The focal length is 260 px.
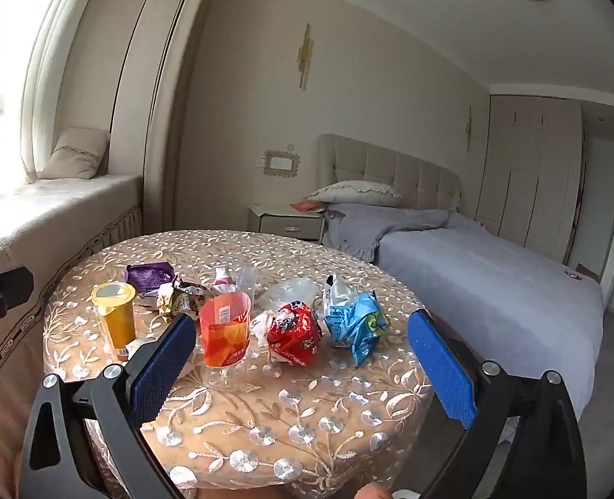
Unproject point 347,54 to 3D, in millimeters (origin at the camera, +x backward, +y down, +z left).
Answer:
(-1804, -1699, -369)

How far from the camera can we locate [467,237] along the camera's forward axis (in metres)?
1.672

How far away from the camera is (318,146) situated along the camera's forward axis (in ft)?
6.505

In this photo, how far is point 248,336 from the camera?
0.252 metres

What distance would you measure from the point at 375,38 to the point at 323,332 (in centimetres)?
263.6

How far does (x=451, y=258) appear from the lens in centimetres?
109.2

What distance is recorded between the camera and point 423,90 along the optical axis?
2195 mm

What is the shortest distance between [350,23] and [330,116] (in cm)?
100.9

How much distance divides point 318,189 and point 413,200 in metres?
1.044

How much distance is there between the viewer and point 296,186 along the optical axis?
2.065 m

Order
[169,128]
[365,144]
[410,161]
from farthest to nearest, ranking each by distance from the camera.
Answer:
[410,161] > [365,144] > [169,128]

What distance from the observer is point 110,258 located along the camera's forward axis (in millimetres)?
478

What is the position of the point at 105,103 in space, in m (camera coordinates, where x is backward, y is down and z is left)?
(-1.017, -0.853, 1.183)

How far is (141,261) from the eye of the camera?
0.500 meters

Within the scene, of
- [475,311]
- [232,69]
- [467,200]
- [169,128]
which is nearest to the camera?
[475,311]

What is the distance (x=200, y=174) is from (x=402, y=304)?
1.685 m

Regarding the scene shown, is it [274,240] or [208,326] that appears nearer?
[208,326]

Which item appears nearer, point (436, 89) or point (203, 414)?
point (203, 414)

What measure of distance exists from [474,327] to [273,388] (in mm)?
851

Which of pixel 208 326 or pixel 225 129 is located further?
pixel 225 129

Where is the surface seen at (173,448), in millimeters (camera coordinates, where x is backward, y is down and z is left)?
(-160, 179, 118)

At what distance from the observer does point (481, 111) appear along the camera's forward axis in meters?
2.626

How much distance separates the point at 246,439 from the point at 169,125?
1.327m
